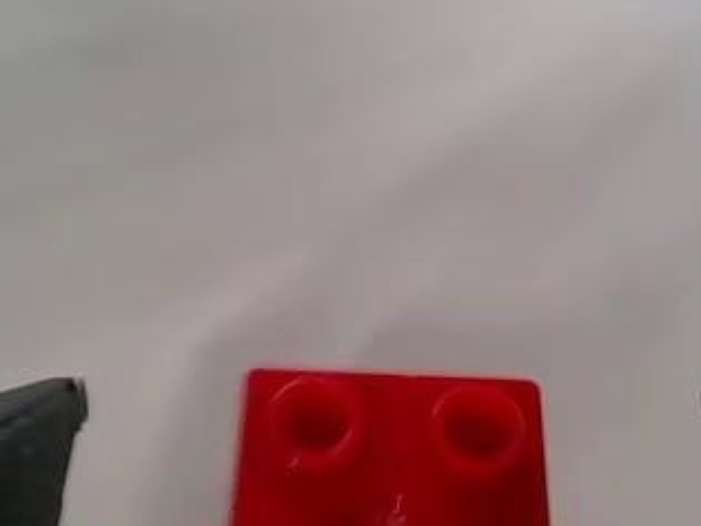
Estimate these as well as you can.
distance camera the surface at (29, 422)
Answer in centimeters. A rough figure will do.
The surface at (29, 422) sits about 9 centimeters away.

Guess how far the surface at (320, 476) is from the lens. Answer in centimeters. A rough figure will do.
Somewhere near 10 centimeters.

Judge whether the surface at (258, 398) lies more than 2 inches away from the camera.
Yes

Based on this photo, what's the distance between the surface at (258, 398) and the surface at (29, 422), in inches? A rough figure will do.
That's roughly 1 inch.

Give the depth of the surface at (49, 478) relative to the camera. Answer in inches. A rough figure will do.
It's 4 inches away.

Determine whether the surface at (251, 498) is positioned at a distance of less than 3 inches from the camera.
No

